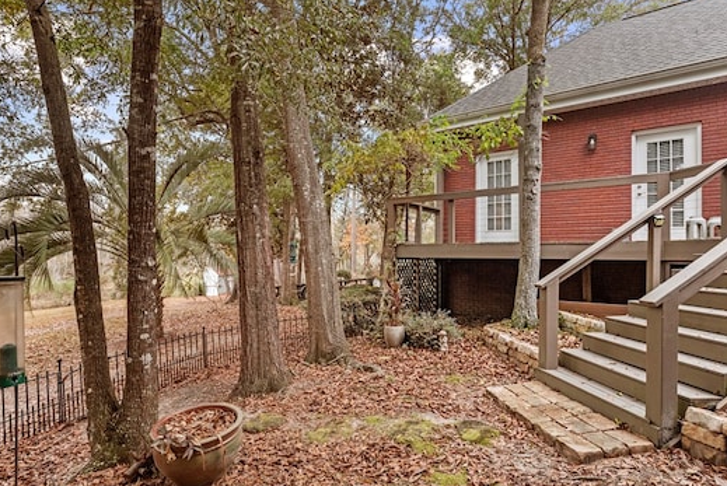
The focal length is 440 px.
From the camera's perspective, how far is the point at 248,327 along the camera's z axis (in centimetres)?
510

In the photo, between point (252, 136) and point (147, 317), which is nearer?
point (147, 317)

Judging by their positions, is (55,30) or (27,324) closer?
(55,30)

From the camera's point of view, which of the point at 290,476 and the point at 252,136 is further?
the point at 252,136

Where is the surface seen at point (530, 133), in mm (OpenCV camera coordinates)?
(2487, -1633, 6581)

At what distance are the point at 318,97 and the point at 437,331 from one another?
3927 millimetres

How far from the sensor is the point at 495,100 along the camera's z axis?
958 cm

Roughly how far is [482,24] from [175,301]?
52.3 ft

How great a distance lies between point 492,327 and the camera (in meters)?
6.97

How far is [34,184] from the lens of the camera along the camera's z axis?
6287mm

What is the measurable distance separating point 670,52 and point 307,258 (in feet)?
23.5

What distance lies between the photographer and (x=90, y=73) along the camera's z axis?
7331mm

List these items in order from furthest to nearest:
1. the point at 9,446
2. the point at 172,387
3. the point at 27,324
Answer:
1. the point at 27,324
2. the point at 172,387
3. the point at 9,446

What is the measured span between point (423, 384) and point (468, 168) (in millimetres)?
5881

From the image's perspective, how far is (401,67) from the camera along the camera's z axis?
12369 millimetres

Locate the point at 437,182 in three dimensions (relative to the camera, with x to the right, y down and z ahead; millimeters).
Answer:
(1728, -1407, 10248)

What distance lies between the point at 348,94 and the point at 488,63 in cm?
885

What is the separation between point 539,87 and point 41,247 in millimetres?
7872

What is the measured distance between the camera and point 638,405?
358 centimetres

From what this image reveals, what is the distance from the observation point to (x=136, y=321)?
337 centimetres

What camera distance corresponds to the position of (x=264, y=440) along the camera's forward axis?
378cm

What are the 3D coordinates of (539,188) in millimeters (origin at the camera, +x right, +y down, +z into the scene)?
(2669, -829, 6685)

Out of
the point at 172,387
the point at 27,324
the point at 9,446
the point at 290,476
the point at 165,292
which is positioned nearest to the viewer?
the point at 290,476
